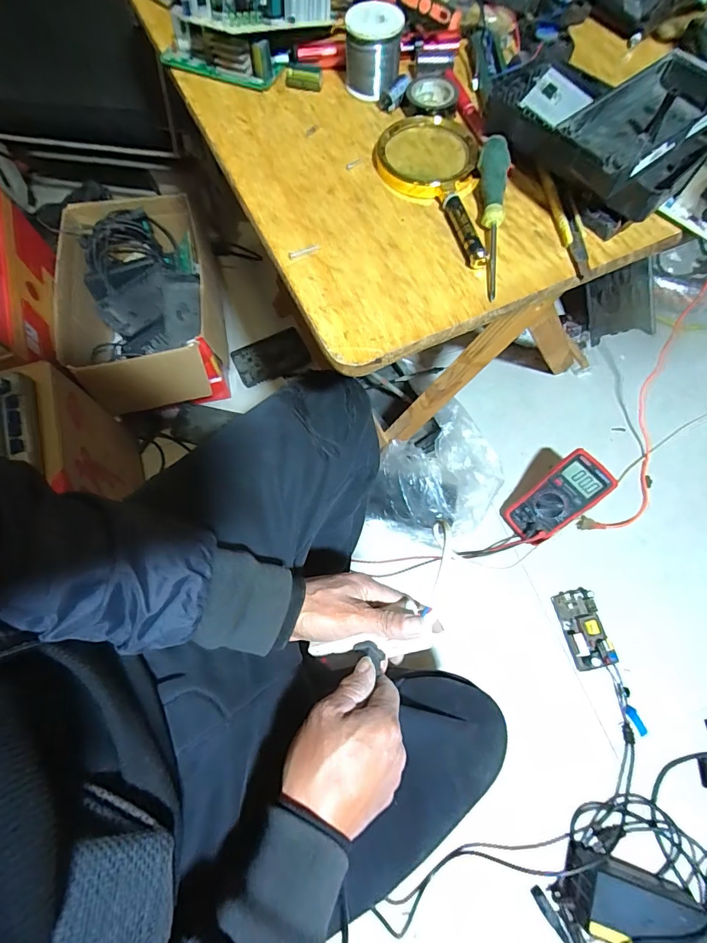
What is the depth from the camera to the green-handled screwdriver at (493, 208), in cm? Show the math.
Edge pixels: (505, 138), (487, 295)
Physical size parallel to the image plane ~ 13.1 cm
Size in the image = sqrt((505 - 487)**2 + (295 - 138)**2) = 158 px
Focal length ~ 430 px
Distance from the camera = focal length * physical size / size in the image = 430 * 13.1 / 158 = 35.7 cm
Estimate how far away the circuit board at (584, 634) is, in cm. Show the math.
Edge pixels: (569, 590), (599, 668)
Physical size parallel to the image plane ~ 14.8 cm
Size in the image = sqrt((599 - 569)**2 + (668 - 590)**2) = 84 px
Distance from the camera = focal length * physical size / size in the image = 430 * 14.8 / 84 = 75.8 cm
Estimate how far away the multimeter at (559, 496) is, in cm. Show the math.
Edge pixels: (517, 535), (601, 463)
Physical size parallel to the image plane ~ 20.2 cm
Size in the image = sqrt((601 - 517)**2 + (535 - 463)**2) = 111 px
Distance from the camera = focal length * physical size / size in the image = 430 * 20.2 / 111 = 78.3 cm
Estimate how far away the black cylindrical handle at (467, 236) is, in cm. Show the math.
Edge pixels: (447, 194), (480, 267)
Physical size parallel to the image plane ~ 6.7 cm
Size in the image = sqrt((480 - 447)**2 + (267 - 194)**2) = 80 px
Distance from the camera = focal length * physical size / size in the image = 430 * 6.7 / 80 = 36.0 cm
